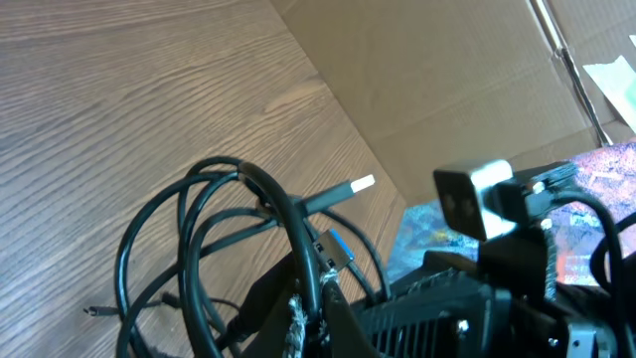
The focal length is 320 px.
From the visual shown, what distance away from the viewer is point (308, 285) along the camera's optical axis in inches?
3.11

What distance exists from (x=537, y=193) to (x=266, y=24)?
2.281 ft

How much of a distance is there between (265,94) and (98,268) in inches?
16.06

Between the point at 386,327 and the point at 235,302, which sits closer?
the point at 386,327

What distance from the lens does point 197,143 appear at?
0.478m

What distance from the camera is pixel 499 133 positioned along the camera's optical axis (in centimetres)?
69.1

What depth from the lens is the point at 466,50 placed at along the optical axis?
25.02 inches

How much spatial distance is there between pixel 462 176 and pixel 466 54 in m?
0.572

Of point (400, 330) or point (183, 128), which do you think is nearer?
point (400, 330)

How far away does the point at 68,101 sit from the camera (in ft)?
1.214

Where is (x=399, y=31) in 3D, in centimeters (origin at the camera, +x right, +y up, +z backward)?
(16.8, 30.9, -66.9)

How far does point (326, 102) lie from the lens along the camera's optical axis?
2.548ft

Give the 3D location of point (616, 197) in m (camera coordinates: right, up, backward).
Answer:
(0.630, -0.038, -0.677)

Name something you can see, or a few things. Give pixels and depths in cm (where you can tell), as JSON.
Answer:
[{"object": "cardboard wall", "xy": [448, 81], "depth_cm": 68.1}, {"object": "blue-tongued plug", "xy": [336, 247]}, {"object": "silver-tipped plug", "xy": [355, 186]}]

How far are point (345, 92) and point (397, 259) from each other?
1.804 ft

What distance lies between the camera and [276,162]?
1.917ft

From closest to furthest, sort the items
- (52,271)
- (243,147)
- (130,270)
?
(52,271) < (130,270) < (243,147)

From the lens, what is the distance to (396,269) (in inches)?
41.46
